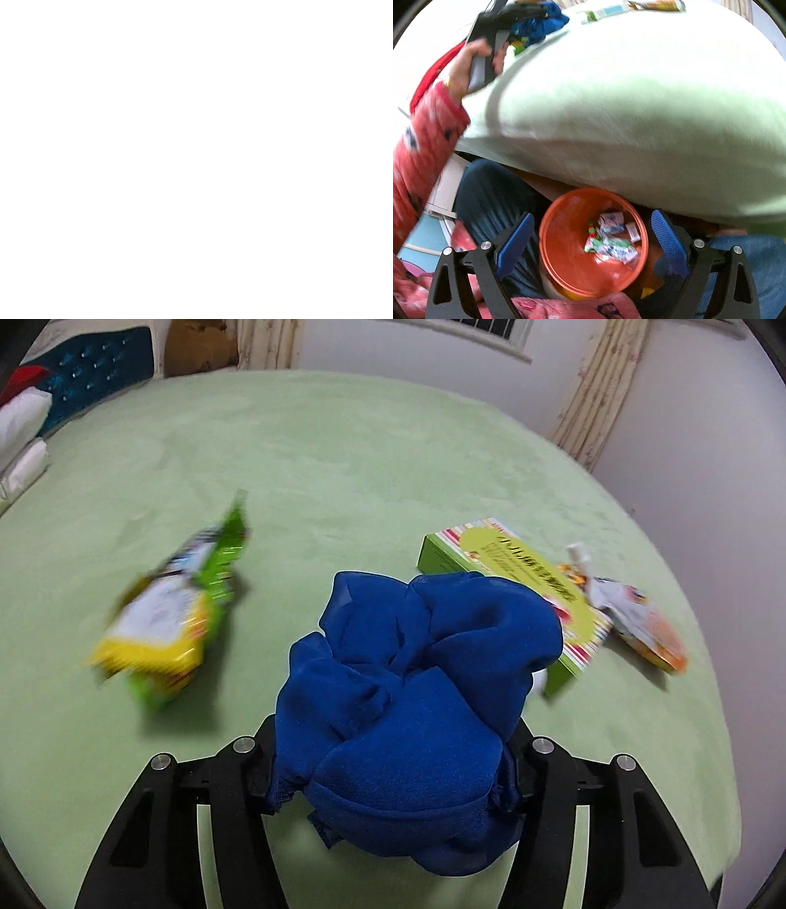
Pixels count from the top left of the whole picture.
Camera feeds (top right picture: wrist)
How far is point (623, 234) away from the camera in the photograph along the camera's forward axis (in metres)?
0.412

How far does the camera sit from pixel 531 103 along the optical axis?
0.159 meters

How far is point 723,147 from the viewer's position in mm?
82

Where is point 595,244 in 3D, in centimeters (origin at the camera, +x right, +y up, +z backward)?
(1.8, -26.0, -43.0)

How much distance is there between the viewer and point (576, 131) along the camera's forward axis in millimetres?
149

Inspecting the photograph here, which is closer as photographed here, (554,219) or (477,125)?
(477,125)

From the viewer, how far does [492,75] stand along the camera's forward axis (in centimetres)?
17.1

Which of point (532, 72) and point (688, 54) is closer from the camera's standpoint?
point (688, 54)

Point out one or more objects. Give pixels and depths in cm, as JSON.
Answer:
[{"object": "orange bin", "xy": [593, 244], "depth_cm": 43.1}]

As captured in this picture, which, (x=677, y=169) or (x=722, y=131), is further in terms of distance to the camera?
(x=677, y=169)

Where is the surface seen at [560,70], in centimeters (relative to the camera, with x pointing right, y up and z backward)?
(-3.1, 9.4, -14.4)

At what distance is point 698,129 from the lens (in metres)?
0.087

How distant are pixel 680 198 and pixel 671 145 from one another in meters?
0.114

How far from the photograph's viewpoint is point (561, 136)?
0.539ft

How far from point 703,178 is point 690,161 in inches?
1.13

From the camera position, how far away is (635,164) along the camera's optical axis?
156 millimetres

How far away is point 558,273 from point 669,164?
0.336 meters

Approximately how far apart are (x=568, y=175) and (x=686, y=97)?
0.245 meters
